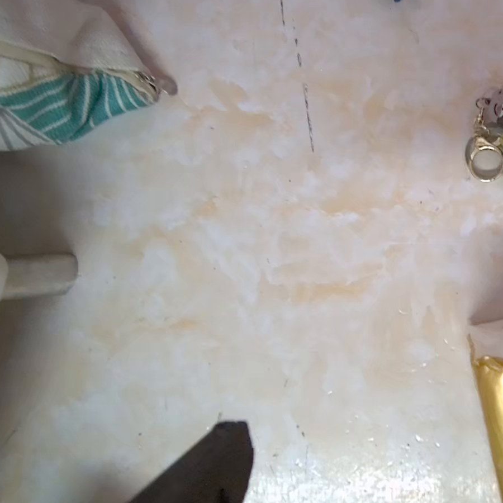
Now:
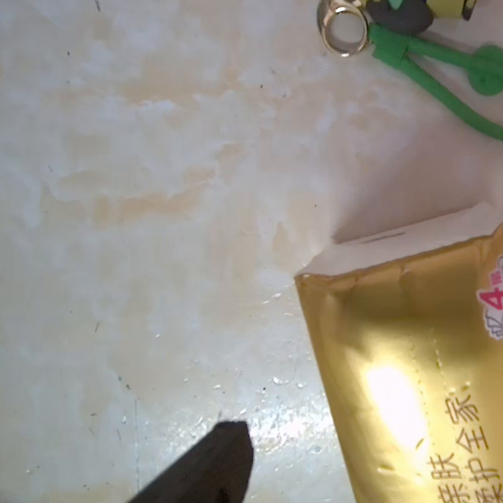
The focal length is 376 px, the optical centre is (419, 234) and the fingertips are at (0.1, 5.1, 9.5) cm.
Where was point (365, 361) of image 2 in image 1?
out of view
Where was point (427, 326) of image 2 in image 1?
out of view
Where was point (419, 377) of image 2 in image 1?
out of view
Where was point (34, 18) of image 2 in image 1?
[270, 157]
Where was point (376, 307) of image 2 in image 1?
out of view
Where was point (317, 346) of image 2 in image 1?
[488, 413]
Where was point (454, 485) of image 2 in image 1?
out of view
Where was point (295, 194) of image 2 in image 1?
[441, 283]
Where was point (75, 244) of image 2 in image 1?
[278, 317]
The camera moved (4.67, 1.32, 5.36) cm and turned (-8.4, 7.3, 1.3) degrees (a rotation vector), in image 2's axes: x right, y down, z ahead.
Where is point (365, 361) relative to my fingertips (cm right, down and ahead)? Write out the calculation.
Match in image 1: out of view, so can't triangulate
Depth ≈ 12.6 cm
Right of the camera ≈ -1.8 cm
Down from the camera ≈ 4.0 cm
From the fingertips = (right, down, depth) - fingertips = (-1.8, 4.0, 12.6) - (0.1, 5.1, 9.5) = (-1.9, -1.1, 3.1) cm
Would closing now pinch that exact spot? no
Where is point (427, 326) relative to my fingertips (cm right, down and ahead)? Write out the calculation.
Match in image 1: out of view, so can't triangulate
Depth ≈ 12.4 cm
Right of the camera ≈ 0.2 cm
Down from the camera ≈ 2.8 cm
From the fingertips = (right, down, depth) - fingertips = (0.2, 2.8, 12.4) - (0.1, 5.1, 9.5) = (0.1, -2.3, 2.9) cm
Would closing now pinch that exact spot? no
